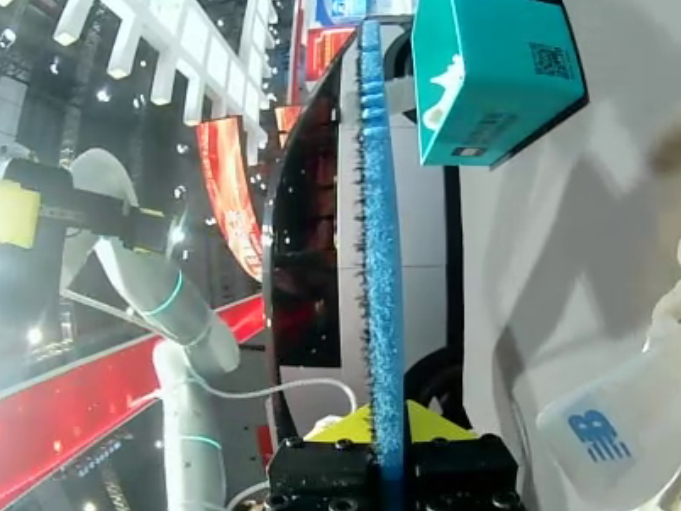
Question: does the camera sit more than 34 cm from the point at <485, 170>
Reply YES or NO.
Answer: YES

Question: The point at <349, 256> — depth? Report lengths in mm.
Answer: 2599 mm

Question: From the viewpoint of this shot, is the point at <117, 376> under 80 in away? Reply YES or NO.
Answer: NO

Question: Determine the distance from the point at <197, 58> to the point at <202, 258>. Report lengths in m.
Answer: 4.281 m

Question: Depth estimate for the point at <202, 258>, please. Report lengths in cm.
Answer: 688.7 cm

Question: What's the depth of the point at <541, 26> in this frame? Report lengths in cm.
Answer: 28.8 cm

